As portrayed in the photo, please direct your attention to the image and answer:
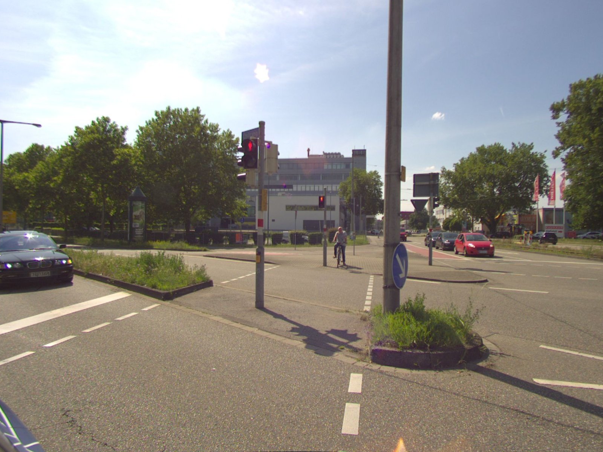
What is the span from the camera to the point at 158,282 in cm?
850

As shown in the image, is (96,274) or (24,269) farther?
(96,274)

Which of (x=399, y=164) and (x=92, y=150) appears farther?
(x=92, y=150)

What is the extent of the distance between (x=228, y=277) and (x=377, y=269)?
6.83 m

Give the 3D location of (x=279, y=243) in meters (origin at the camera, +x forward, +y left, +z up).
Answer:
(40.24, 2.40, -1.85)

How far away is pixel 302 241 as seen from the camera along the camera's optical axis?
131 ft

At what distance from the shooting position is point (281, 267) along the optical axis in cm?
1652

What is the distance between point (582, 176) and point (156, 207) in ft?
188

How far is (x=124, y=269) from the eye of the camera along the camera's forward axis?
34.8ft

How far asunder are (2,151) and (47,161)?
21.7 m

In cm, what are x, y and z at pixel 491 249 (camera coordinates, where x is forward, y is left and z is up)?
(2265, -1137, -136)

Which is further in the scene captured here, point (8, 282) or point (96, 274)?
point (96, 274)

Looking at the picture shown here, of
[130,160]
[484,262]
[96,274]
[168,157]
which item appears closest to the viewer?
[96,274]

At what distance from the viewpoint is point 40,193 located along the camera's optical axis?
45.6m

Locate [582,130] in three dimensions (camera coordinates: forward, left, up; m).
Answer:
(48.50, -36.01, 11.89)

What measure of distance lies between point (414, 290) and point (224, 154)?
38.6 metres

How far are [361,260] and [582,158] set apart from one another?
4973 centimetres

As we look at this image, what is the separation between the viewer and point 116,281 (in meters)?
9.42

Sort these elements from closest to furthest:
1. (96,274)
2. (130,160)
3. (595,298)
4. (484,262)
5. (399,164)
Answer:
(399,164) → (595,298) → (96,274) → (484,262) → (130,160)

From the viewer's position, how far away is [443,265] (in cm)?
1825

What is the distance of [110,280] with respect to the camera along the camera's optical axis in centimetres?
922

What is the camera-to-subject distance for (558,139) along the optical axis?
54.6m

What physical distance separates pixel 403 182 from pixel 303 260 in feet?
50.9
